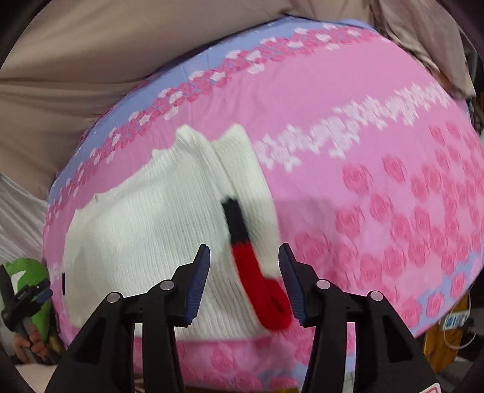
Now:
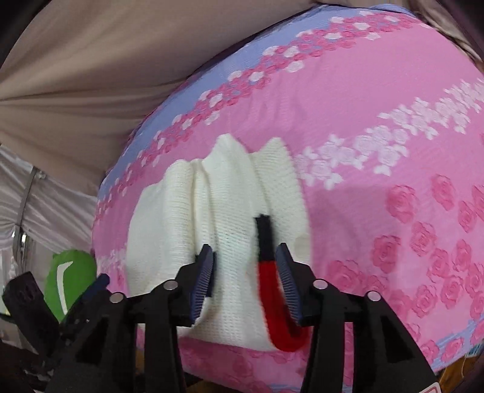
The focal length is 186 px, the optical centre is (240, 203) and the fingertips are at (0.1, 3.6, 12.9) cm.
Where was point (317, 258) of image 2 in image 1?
[284, 232]
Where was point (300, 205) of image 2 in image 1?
[264, 186]
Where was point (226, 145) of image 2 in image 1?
[186, 136]
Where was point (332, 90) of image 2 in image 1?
[290, 88]
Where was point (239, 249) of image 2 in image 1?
[208, 234]
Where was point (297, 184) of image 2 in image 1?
[258, 168]
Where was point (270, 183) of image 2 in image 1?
[233, 168]
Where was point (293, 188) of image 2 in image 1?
[256, 171]
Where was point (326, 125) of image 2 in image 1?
[284, 117]
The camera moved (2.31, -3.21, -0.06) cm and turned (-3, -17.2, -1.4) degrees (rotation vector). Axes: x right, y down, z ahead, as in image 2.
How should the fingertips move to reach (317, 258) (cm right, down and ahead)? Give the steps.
In image 1: (284, 232)
Lens distortion: too large to triangulate
Estimated depth ≈ 17.1 cm
Right of the camera ≈ 7.8 cm
Down from the camera ≈ 5.7 cm
Offset = (right, down, depth) − fingertips = (7.8, 5.7, 17.1) − (0.1, 3.6, 12.9) = (7.7, 2.1, 4.2) cm
If I closed now, would that point be between the fingertips? no
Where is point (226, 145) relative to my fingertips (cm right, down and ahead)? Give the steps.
In image 1: (186, 136)
Lens distortion: too large to triangulate
Estimated depth ≈ 25.0 cm
Right of the camera ≈ -1.9 cm
Down from the camera ≈ -8.0 cm
Offset = (right, down, depth) − fingertips = (-1.9, -8.0, 25.0) − (0.1, 3.6, 12.9) = (-2.0, -11.6, 12.1) cm
If I closed now, would that point be between the fingertips? no
